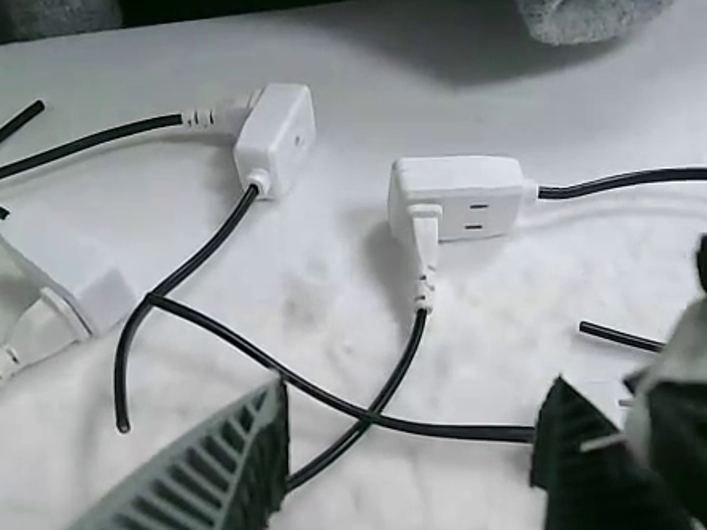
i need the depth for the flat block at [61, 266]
The depth of the flat block at [61, 266] is 21.4 cm.
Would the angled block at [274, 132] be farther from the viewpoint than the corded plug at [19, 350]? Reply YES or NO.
YES
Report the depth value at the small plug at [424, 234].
The small plug at [424, 234] is at a depth of 23.1 cm.
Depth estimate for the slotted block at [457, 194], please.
The distance between the lens and the slotted block at [457, 194] is 23.4 cm.
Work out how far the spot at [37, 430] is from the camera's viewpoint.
The spot at [37, 430] sits 20.1 cm from the camera.
